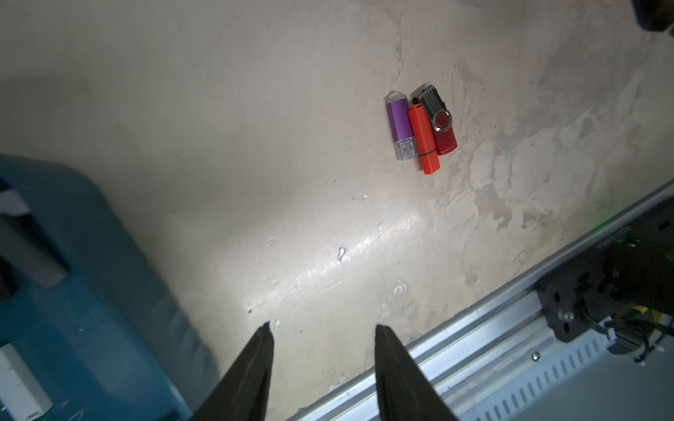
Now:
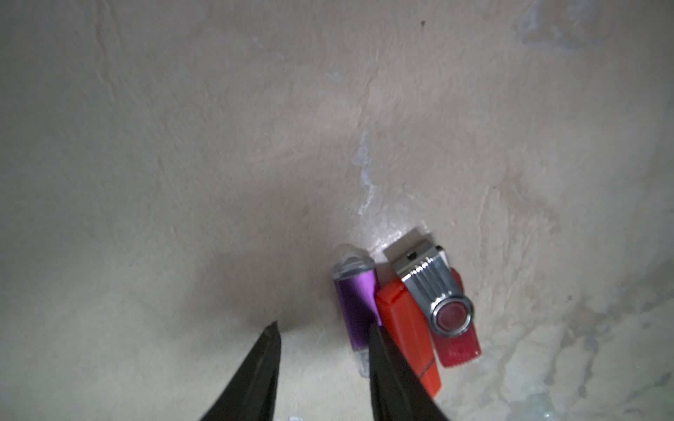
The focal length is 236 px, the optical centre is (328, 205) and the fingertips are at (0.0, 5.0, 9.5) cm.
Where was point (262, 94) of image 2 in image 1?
[357, 17]
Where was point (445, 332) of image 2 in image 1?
[440, 128]
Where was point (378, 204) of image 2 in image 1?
[406, 71]
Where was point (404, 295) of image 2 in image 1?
[420, 107]
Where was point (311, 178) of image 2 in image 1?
[376, 56]
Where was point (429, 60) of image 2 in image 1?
[424, 8]
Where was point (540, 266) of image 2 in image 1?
[479, 108]
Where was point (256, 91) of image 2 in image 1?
[355, 15]
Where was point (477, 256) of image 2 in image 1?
[451, 100]
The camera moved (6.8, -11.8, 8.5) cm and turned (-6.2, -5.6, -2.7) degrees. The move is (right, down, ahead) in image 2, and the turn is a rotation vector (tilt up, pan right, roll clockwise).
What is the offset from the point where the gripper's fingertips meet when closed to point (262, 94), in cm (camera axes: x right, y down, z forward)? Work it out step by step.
Same point in image 1: (357, 17)
Lens distortion: small
Without the rotation = (357, 17) rotated by (6.2, 5.6, 2.7) degrees = (396, -31)
Disparity in x = 396 - 262 = 134 px
Pixels from centre = 396 - 328 = 68 px
Depth = (focal length * move right - pixels from centre * move ahead) / disparity = (236 * 6.8 - 68 * 8.5) / 134 = (1604.8 - 578) / 134 = 1026.8 / 134 = 7.7 cm
Right of the camera ≈ -2.1 cm
Down from the camera ≈ -3.3 cm
From the fingertips = (right, down, depth) - fingertips = (-2.1, -3.3, 7.7) - (0.0, 5.0, 9.5) = (-2.1, -8.3, -1.8) cm
Between the fingers? no
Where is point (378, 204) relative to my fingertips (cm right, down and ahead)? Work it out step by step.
Same point in image 1: (406, 71)
Lens distortion: small, but non-square pixels can throw off triangulation
Depth ≈ 8.7 cm
Right of the camera = (x - centre x) * depth / focal length = (378 - 328) * 8.7 / 236 = 1.8 cm
Down from the camera = (y - centre y) * depth / focal length = (204 - 205) * 8.7 / 236 = 0.0 cm
From the fingertips = (right, down, depth) - fingertips = (1.8, 0.0, 8.7) - (0.0, 5.0, 9.5) = (1.8, -5.0, -0.8) cm
Between the fingers? no
